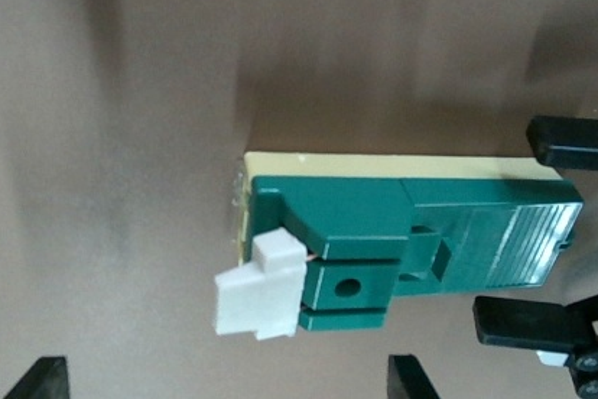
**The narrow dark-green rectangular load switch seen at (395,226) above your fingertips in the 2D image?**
Yes.

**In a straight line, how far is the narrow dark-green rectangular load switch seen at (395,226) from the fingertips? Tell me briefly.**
I estimate 3 in.

